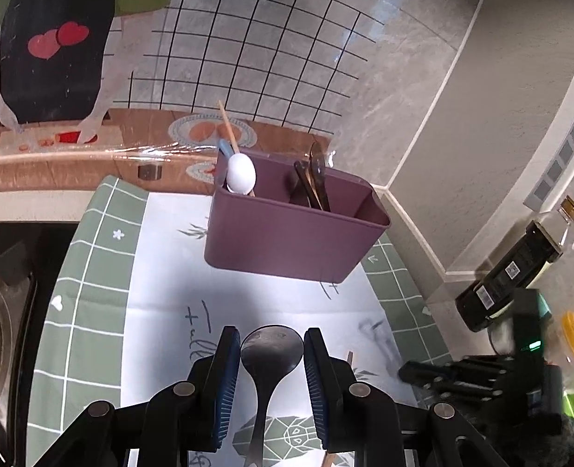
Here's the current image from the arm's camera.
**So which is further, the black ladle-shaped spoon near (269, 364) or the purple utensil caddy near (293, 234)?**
the purple utensil caddy

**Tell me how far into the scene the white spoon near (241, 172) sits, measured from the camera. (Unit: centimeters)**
27.3 centimeters

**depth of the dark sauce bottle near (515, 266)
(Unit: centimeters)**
31.6 centimeters

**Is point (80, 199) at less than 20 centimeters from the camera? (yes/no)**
no

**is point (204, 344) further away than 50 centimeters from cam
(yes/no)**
no

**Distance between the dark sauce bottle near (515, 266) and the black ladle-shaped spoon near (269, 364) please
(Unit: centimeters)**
39.8 centimeters

